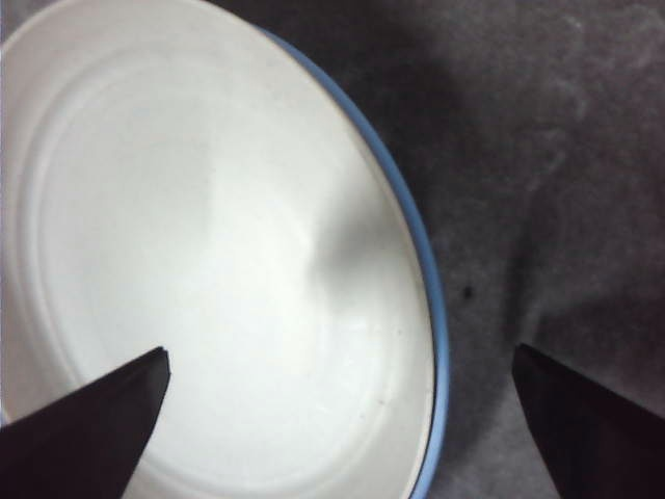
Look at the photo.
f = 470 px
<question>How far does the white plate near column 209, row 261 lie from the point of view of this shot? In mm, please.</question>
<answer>approximately 177 millimeters</answer>
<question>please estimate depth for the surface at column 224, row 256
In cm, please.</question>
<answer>approximately 17.2 centimeters</answer>
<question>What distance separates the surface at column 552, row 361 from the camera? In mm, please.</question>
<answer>approximately 109 millimeters</answer>
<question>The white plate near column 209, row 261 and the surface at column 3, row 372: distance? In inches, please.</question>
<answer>approximately 4.4 inches</answer>
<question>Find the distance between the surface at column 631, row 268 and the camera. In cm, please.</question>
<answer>approximately 11.5 centimeters</answer>
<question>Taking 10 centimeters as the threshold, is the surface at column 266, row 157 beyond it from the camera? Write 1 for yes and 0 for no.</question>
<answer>1</answer>
